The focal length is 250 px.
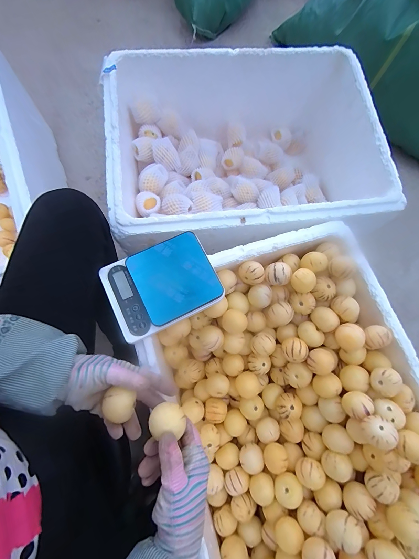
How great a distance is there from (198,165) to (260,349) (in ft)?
1.685

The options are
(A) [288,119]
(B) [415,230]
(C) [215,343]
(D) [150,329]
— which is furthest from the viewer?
(B) [415,230]

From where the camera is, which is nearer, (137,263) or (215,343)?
(137,263)

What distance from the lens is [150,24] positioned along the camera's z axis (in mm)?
1036

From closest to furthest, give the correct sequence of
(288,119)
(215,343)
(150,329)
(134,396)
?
(134,396) < (150,329) < (215,343) < (288,119)

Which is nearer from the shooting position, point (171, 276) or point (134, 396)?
point (134, 396)

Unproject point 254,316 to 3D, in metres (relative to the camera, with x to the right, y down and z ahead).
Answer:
(0.087, 0.071, 0.491)

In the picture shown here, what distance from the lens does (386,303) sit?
454 mm

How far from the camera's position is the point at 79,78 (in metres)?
1.007

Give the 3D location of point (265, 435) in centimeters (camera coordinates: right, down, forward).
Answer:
(10.5, 29.3, 47.8)

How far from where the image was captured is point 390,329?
0.444 m

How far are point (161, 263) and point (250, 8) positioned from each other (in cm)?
127.1

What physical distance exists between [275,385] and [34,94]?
1190 millimetres

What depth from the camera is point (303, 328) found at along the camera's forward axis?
1.533ft

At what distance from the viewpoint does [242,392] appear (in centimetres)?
48.2

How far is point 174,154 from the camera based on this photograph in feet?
2.155

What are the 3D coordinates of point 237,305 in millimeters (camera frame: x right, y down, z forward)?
(53, 50, 478)

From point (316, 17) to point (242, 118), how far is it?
442 millimetres

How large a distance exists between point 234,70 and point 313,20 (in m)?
0.486

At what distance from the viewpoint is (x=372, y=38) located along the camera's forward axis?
70.7cm

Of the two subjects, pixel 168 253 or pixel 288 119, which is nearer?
pixel 168 253

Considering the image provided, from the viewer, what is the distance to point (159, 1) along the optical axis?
3.317 feet

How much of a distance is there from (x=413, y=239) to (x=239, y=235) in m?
0.640
